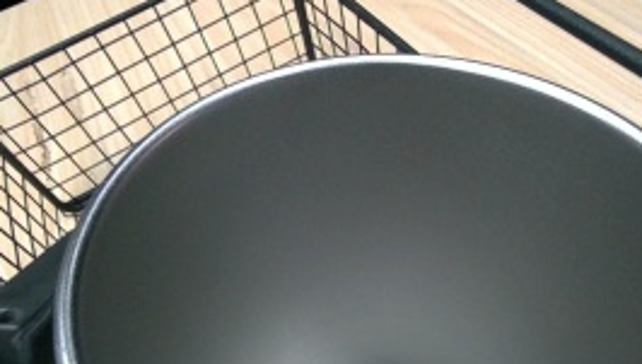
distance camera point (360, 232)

The camera is 99 mm from point (360, 232).

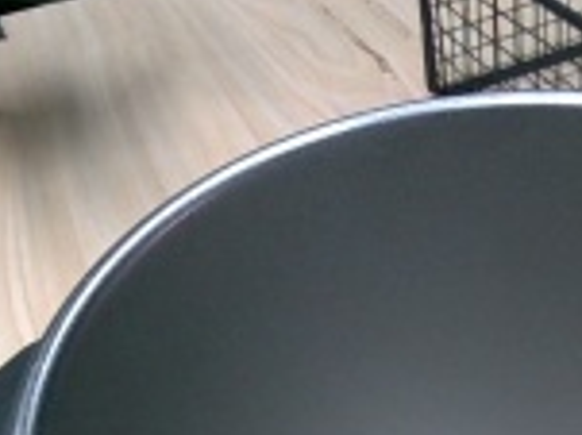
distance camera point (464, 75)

The camera is 394 mm from point (464, 75).

